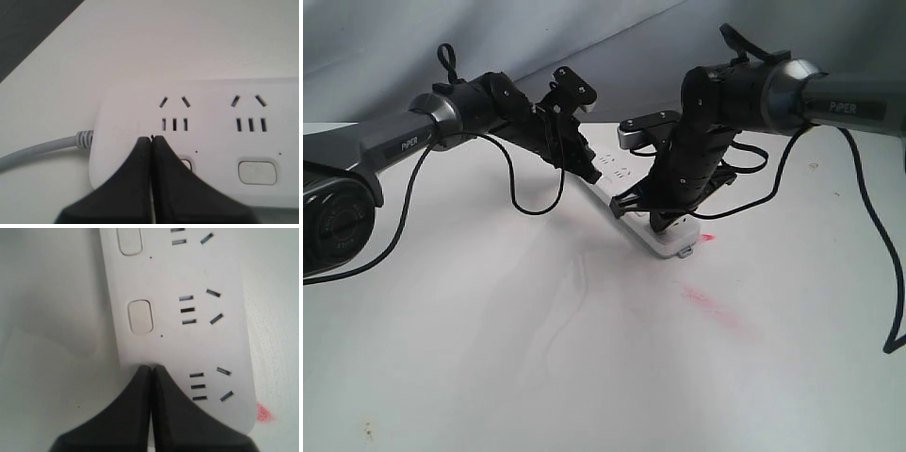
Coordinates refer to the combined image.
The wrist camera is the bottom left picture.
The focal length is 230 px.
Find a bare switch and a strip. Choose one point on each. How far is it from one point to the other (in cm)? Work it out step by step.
Bare switch: pixel (140, 316), depth ≈ 12.1 cm
Strip: pixel (187, 340), depth ≈ 12.2 cm
Gap in the image plane ≈ 2.8 cm
Depth gap = 12.2 - 12.1 = 0.1 cm
Straight-line distance = √(gap in the image plane² + depth gap²) = √(2.8² + 0.1²) = 2.8 cm
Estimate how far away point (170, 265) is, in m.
0.120
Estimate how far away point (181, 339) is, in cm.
12.2
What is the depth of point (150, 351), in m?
0.122
